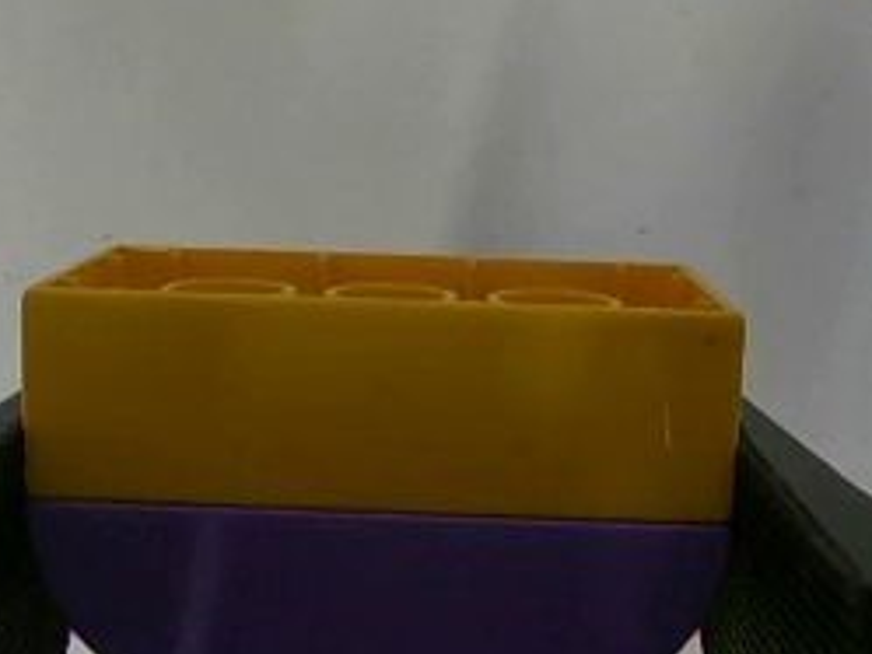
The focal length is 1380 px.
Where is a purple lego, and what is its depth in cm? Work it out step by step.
Position in the image: (288, 617)
Edge pixels: (67, 616), (687, 638)
Apparent size = √((687 - 67)² + (638 - 616)²) = 620 px
Real size ≈ 5.6 cm
Distance = focal length · real size / apparent size = 1380 · 5.6 / 620 = 12.5 cm
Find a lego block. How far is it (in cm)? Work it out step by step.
Position in the image: (537, 389)
Edge pixels: (27, 372), (741, 395)
Apparent size = √((741 - 27)² + (395 - 372)²) = 714 px
Real size ≈ 6.3 cm
Distance = focal length · real size / apparent size = 1380 · 6.3 / 714 = 12.2 cm
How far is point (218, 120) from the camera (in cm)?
32.0
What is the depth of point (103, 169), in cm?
32.1
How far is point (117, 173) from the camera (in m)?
0.32
